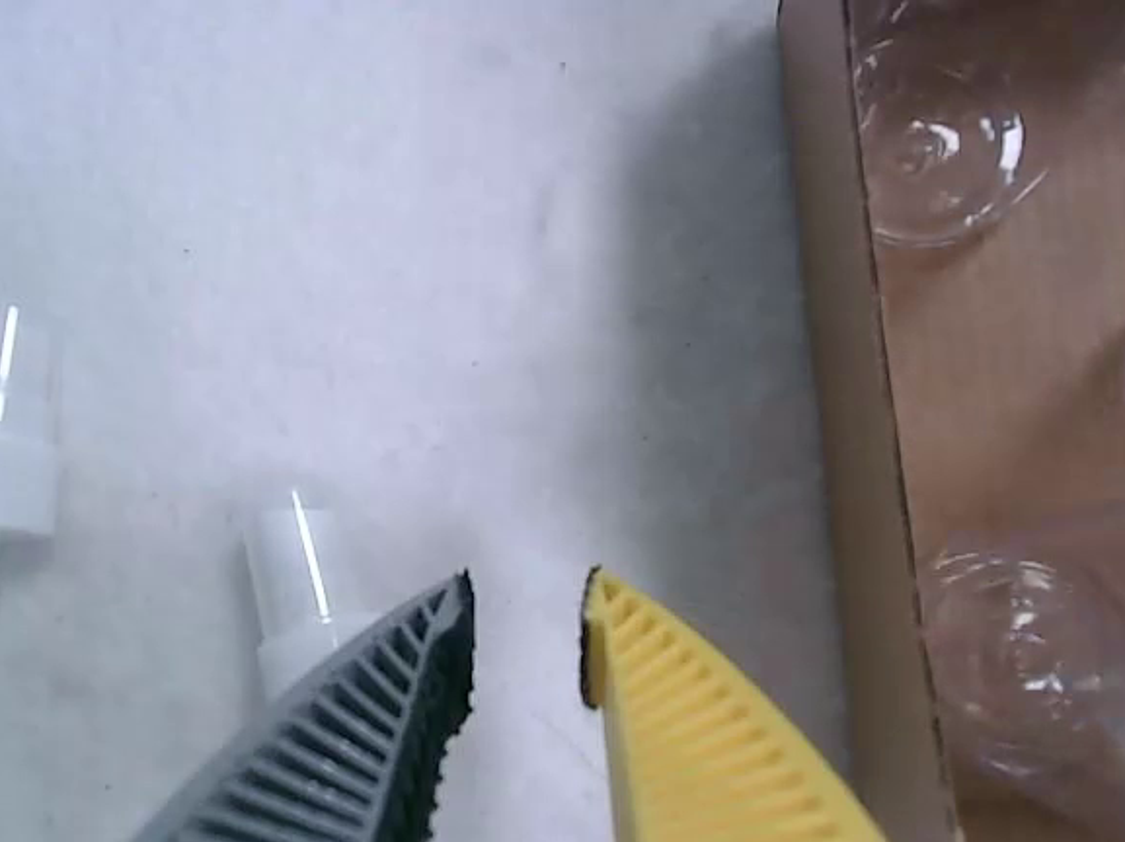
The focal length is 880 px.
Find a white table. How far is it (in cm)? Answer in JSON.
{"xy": [309, 195], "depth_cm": 18.1}
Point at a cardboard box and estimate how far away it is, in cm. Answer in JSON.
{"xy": [835, 390], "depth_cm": 14.5}
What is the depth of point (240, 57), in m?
0.188
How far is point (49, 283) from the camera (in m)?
0.182
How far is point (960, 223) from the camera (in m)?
0.165
